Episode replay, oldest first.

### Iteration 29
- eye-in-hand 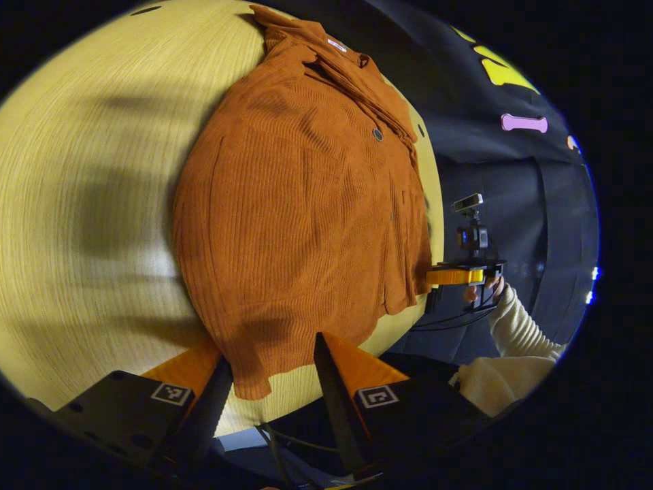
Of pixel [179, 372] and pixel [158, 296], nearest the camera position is pixel [179, 372].
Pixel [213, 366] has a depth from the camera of 8.7cm.

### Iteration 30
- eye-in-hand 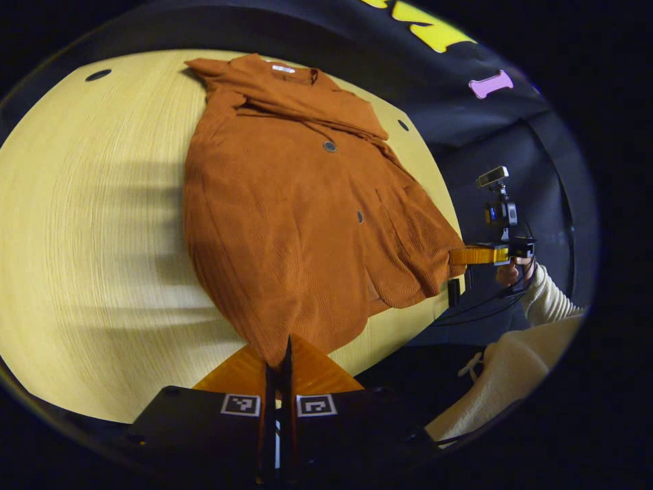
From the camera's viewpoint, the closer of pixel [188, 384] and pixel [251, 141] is pixel [188, 384].
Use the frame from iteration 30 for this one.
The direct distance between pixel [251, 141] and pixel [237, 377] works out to 27.0cm.
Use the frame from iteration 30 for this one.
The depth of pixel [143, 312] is 13.8cm.
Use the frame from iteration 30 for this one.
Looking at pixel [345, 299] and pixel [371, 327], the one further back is pixel [371, 327].
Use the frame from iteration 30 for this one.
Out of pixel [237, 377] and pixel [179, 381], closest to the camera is pixel [237, 377].
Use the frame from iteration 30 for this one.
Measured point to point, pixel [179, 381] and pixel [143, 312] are 9.2cm apart.
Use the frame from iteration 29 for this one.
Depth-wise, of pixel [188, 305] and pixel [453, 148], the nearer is pixel [188, 305].
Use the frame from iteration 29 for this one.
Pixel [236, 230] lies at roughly 12.7cm from the camera.
